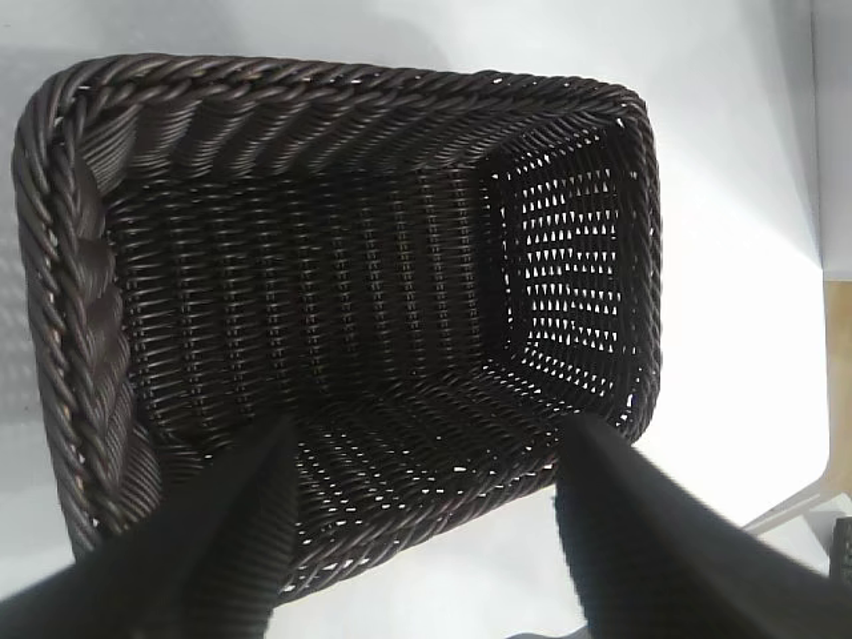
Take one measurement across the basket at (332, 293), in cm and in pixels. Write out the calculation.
Physical size ≈ 19.2 cm
Opposite edges: (336, 63), (336, 582)
Apparent size = 582 - 63 = 519 px
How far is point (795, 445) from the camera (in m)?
0.66
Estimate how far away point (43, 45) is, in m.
0.28
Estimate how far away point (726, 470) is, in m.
0.59
